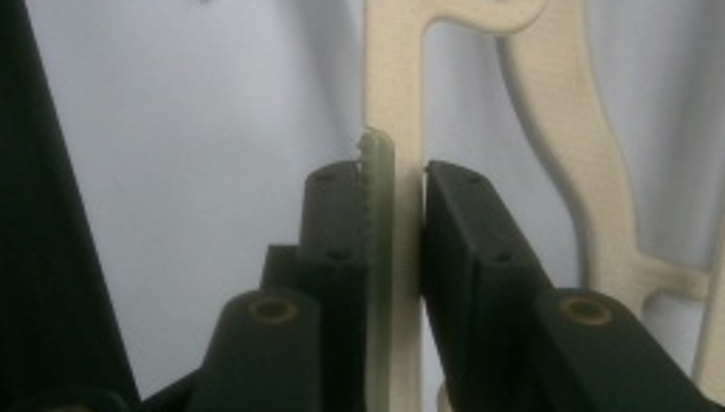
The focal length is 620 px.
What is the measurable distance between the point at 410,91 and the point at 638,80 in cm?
8.0

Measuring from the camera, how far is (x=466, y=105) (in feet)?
0.489

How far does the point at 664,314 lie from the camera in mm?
140

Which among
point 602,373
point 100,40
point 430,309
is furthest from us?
point 100,40

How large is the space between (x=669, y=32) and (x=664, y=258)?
55mm

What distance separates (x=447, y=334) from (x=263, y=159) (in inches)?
3.26

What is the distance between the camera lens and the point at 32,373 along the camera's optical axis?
24.0 cm

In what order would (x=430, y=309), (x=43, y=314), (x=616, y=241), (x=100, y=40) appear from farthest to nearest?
(x=43, y=314)
(x=100, y=40)
(x=616, y=241)
(x=430, y=309)

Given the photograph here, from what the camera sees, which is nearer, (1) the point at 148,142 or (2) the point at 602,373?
(2) the point at 602,373

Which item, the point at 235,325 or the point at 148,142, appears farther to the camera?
the point at 148,142

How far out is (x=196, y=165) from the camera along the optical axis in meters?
0.151

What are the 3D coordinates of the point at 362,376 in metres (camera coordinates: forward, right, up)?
(0.075, 0.000, -0.020)

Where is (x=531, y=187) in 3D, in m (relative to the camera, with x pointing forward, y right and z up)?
(0.149, 0.040, 0.005)

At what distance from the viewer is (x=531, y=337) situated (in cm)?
7.1

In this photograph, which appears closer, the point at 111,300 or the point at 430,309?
the point at 430,309

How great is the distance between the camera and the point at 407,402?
8.9 centimetres

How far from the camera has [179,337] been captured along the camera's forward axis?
152mm

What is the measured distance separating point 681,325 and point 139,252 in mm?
127

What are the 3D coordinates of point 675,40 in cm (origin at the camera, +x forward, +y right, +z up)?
(14.7, 7.5, 4.0)

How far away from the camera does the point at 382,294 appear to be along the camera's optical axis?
0.303 ft

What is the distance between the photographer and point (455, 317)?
0.078m

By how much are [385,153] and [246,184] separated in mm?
64
